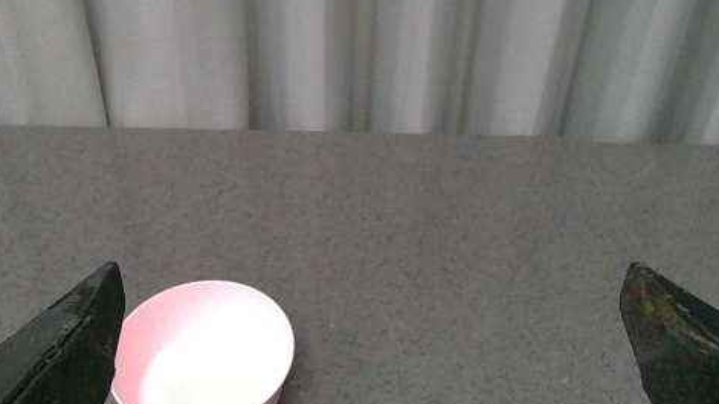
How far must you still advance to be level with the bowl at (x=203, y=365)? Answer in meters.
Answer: 0.221 m.
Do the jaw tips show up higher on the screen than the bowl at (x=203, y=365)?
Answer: Yes.
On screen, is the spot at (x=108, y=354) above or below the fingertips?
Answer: Below.
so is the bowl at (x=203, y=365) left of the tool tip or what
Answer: Yes.
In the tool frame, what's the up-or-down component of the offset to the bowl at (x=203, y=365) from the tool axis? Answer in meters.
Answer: Down by 0.289 m.
